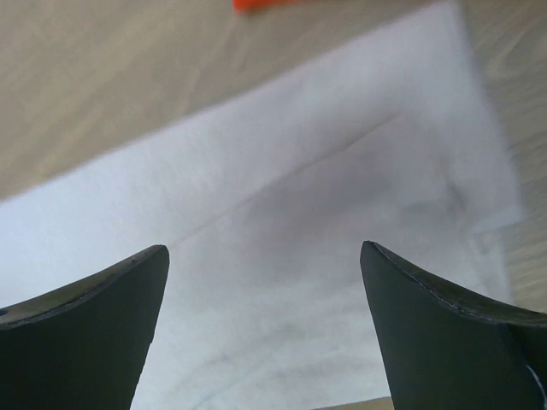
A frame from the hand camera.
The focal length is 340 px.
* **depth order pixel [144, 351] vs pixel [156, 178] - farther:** pixel [156, 178]
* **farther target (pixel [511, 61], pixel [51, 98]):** pixel [51, 98]
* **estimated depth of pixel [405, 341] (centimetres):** 10.0
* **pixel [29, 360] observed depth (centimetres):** 6.6
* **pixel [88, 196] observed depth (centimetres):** 22.7
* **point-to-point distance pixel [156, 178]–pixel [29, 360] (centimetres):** 15.5
